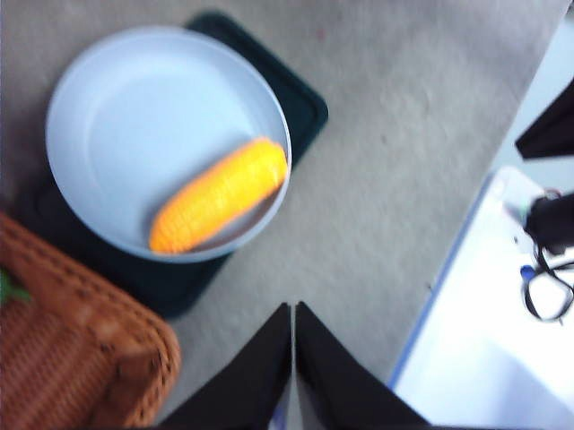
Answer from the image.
The z-distance from the camera to the plate located at (134, 108) is 379 millimeters.
Measured from the camera, the corn located at (220, 195) is 342 millimeters away.
Along the camera's viewing axis, the basket located at (81, 358) is 317 millimeters out.
The range from the camera to the surface at (228, 200) is 345 millimeters.
Measured in 3D, the distance from the basket located at (81, 358) to the plate located at (134, 108) is 220 millimeters.
The camera is separated from the surface at (482, 170) by 491 millimeters.
